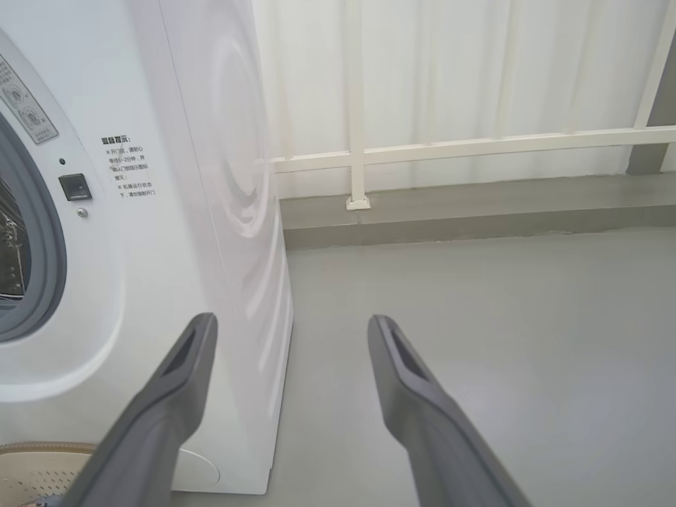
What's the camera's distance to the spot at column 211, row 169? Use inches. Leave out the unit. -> 14.2
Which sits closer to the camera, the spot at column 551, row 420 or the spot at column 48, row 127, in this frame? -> spot at column 48, row 127
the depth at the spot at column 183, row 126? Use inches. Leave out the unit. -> 12.0
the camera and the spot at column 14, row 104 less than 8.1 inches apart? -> no
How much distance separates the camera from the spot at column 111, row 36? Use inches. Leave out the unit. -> 9.4
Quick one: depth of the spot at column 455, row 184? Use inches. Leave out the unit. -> 55.0
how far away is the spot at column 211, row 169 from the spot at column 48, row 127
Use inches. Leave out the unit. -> 5.3
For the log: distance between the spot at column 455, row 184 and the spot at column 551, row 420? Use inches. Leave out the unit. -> 36.2
